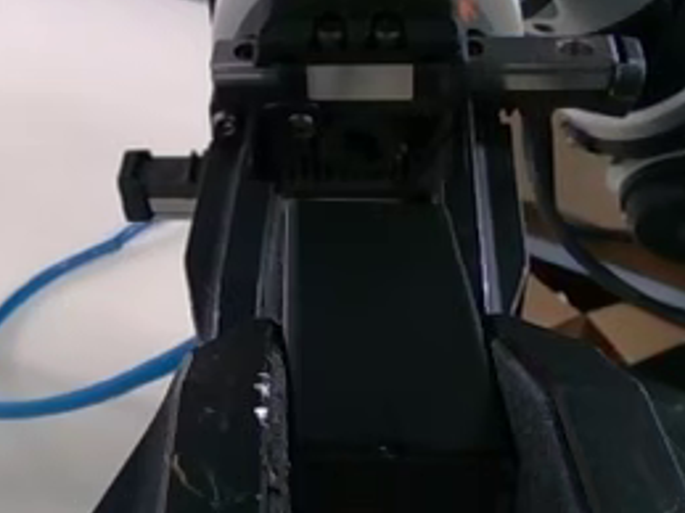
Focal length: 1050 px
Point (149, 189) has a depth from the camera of 22.0 cm.
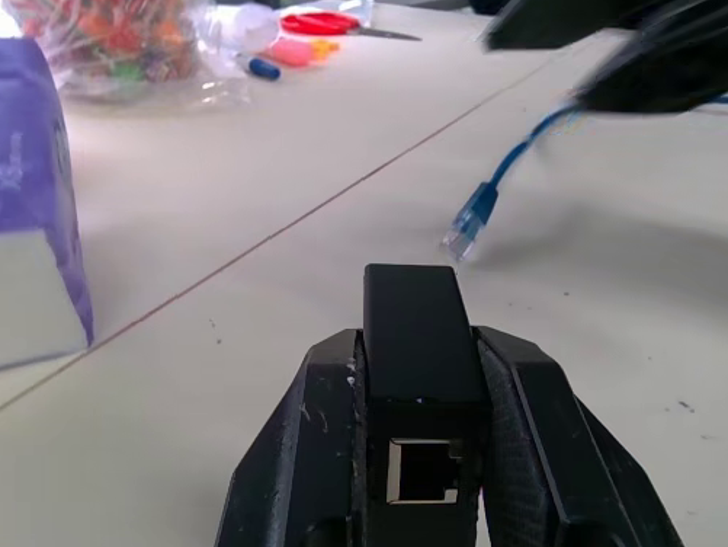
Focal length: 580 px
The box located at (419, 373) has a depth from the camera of 7.9 cm.
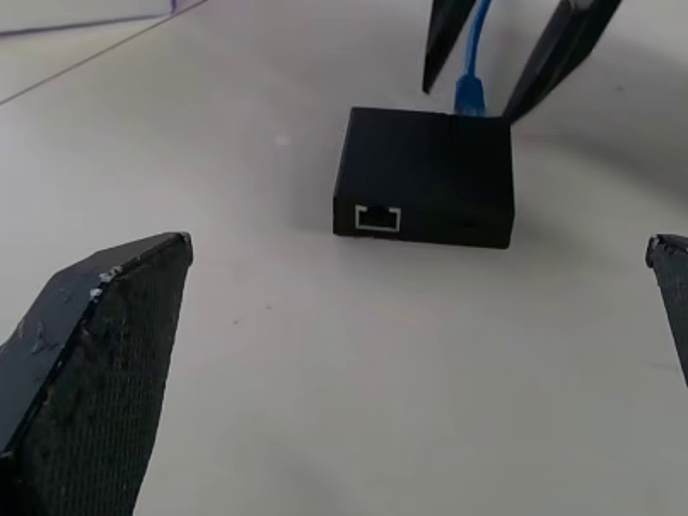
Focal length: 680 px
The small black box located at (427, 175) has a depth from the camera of 19.3 cm.
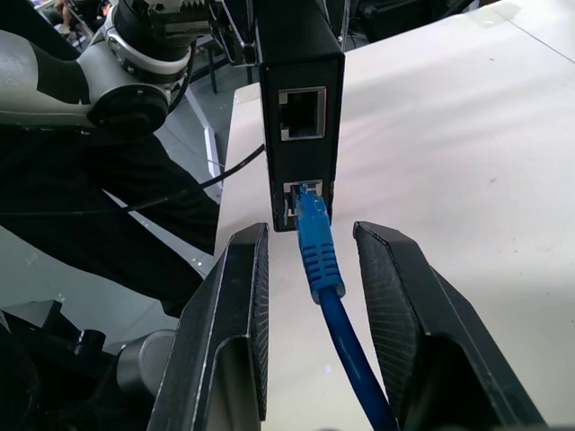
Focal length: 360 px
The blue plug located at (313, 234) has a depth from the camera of 9.7 cm.
